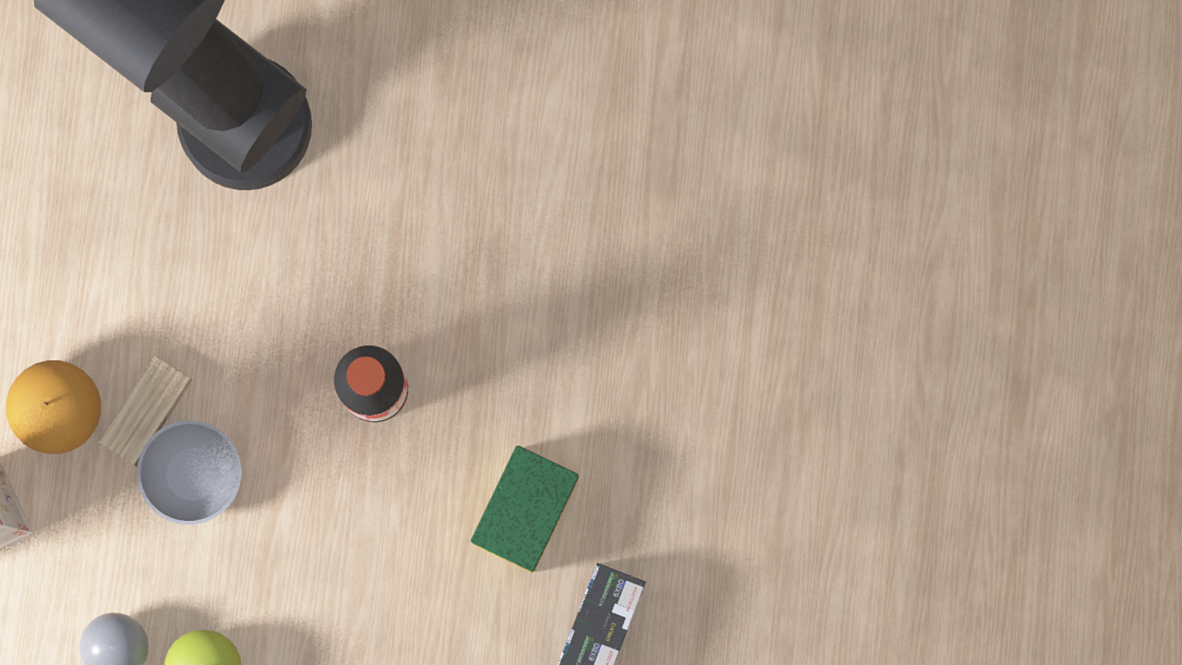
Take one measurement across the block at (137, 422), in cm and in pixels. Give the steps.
True size ≈ 8.4 cm
Opposite edges: (117, 454), (173, 368)
Apparent size = √((173 - 117)² + (454 - 368)²) = 103 px
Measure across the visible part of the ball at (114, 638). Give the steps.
True size ≈ 5.3 cm
Opposite edges: (80, 638), (147, 638)
Apparent size = 147 - 80 = 67 px
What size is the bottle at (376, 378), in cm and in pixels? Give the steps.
True size ≈ 5.5 cm
Opposite edges: (347, 408), (395, 359)
Apparent size = √((395 - 347)² + (408 - 359)²) = 69 px
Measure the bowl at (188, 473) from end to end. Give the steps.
True size ≈ 8.5 cm
Opposite edges: (166, 518), (212, 425)
Apparent size = √((212 - 166)² + (518 - 425)²) = 104 px
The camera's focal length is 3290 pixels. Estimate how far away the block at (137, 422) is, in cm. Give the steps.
Depth = focal length · true size / apparent size = 3290 · 8.4 / 103 = 268.3 cm
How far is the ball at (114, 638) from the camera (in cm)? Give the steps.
Depth = focal length · true size / apparent size = 3290 · 5.3 / 67 = 260.3 cm
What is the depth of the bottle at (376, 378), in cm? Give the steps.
Depth = focal length · true size / apparent size = 3290 · 5.5 / 69 = 262.2 cm
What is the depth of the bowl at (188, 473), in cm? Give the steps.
Depth = focal length · true size / apparent size = 3290 · 8.5 / 104 = 268.9 cm
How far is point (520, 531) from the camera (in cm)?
268.9
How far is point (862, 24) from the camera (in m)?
2.775
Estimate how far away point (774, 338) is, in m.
2.748
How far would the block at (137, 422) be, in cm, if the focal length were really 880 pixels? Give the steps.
Depth = focal length · true size / apparent size = 880 · 8.4 / 103 = 71.8 cm
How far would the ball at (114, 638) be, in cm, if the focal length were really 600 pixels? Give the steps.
Depth = focal length · true size / apparent size = 600 · 5.3 / 67 = 47.5 cm
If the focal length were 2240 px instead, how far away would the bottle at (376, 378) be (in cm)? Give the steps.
Depth = focal length · true size / apparent size = 2240 · 5.5 / 69 = 178.6 cm
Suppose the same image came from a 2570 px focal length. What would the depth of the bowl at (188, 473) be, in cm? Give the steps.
Depth = focal length · true size / apparent size = 2570 · 8.5 / 104 = 210.0 cm
